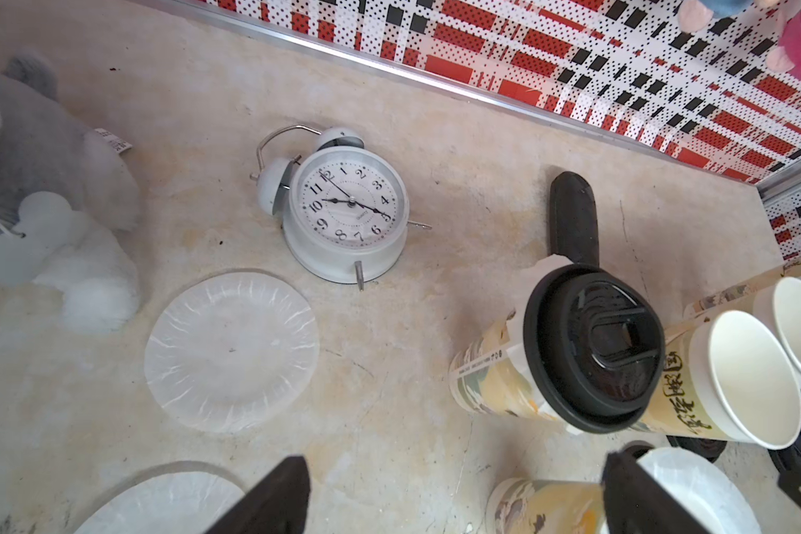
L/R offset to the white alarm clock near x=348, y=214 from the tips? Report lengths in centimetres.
left 9.5
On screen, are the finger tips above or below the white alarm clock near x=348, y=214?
below
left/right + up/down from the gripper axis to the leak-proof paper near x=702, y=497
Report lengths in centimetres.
right 13.4 and down 10.3
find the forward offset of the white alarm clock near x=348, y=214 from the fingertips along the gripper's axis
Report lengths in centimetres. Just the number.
24.7
